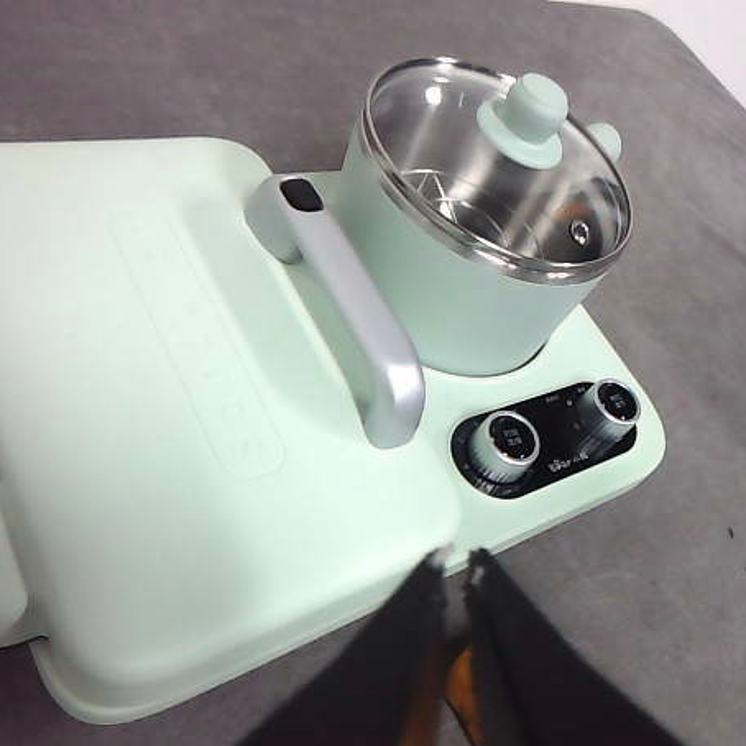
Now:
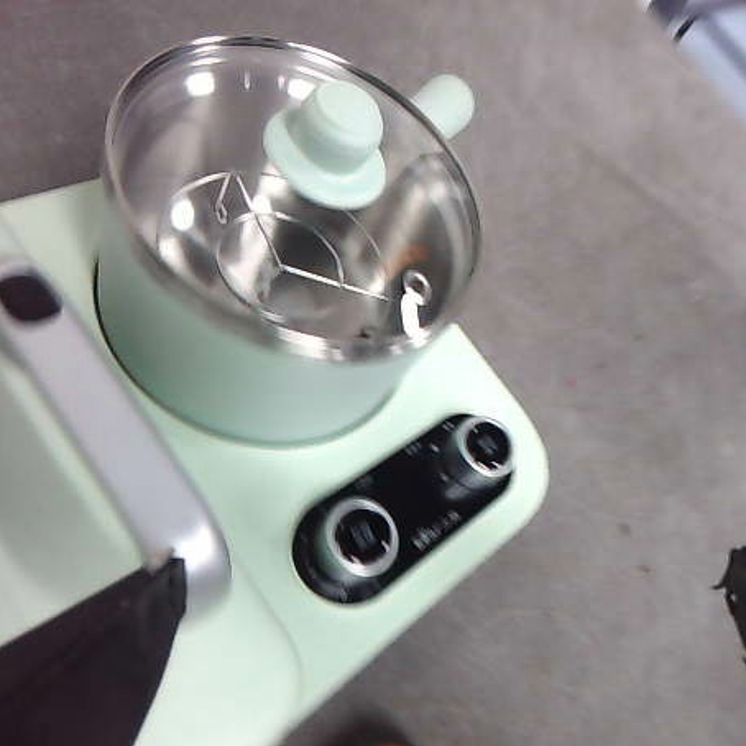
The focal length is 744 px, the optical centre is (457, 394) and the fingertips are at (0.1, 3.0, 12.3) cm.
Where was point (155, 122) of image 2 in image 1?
[398, 111]
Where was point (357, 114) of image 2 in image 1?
[552, 96]
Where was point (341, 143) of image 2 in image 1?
[539, 114]
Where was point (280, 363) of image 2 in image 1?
[472, 272]
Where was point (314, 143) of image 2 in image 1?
[517, 116]
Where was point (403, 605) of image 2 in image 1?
[539, 510]
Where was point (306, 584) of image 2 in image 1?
[460, 471]
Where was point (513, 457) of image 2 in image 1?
[638, 419]
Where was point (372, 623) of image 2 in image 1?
[513, 514]
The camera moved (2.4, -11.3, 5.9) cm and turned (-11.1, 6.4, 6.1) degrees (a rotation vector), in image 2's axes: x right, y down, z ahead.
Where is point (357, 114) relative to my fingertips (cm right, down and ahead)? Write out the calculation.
In image 1: (552, 96)
Lens distortion: small
Without the rotation = (552, 96) rotated by (11.1, -6.4, -6.1) degrees = (430, -90)
Parallax in y = -90 - 114 = -204 px
Pixels from centre = -90 - 394 = -484 px
Depth = (focal length × move down - pixels from centre × move ahead) / parallax = (744 × (-11.3) - (-484) × 5.9) / (-204) = (-8407.2 - (-2855.6)) / (-204) = -5551.6 / (-204) = 27.2 cm
Right of the camera = (x - centre x) × depth / focal length = (357 - 457) × 27.2 / 744 = -3.7 cm
Down from the camera = (y - centre y) × depth / focal length = (114 - 394) × 27.2 / 744 = -10.2 cm
From the fingertips = (right, down, depth) - fingertips = (-3.7, -10.2, 27.2) - (0.1, 3.0, 12.3) = (-3.8, -13.2, 14.9) cm
Would the fingertips close on that exact spot? no
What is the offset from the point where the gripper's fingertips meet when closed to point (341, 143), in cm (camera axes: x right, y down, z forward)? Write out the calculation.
In image 1: (539, 114)
Lens distortion: small
Without the rotation = (539, 114) rotated by (11.1, -6.4, -6.1) degrees = (418, -68)
Parallax in y = -68 - 143 = -211 px
Pixels from centre = -68 - 394 = -462 px
Depth = (focal length × move down - pixels from centre × move ahead) / parallax = (744 × (-11.3) - (-462) × 5.9) / (-211) = (-8407.2 - (-2725.8)) / (-211) = -5681.4 / (-211) = 26.9 cm
Right of the camera = (x - centre x) × depth / focal length = (341 - 457) × 26.9 / 744 = -4.2 cm
Down from the camera = (y - centre y) × depth / focal length = (143 - 394) × 26.9 / 744 = -9.1 cm
From the fingertips = (right, down, depth) - fingertips = (-4.2, -9.1, 26.9) - (0.1, 3.0, 12.3) = (-4.3, -12.1, 14.6) cm
Would the fingertips close on that exact spot? no
